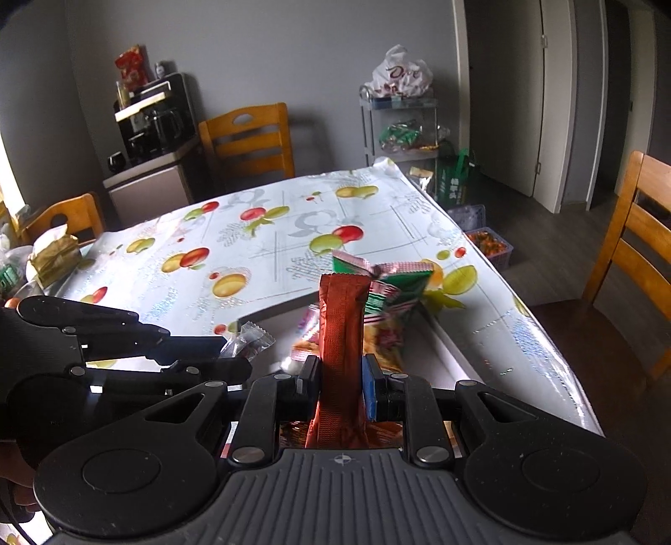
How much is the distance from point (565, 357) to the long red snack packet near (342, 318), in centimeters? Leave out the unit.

72.0

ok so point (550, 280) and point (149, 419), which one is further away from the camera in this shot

point (550, 280)

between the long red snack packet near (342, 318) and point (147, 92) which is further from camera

point (147, 92)

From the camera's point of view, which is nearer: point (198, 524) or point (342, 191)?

point (198, 524)

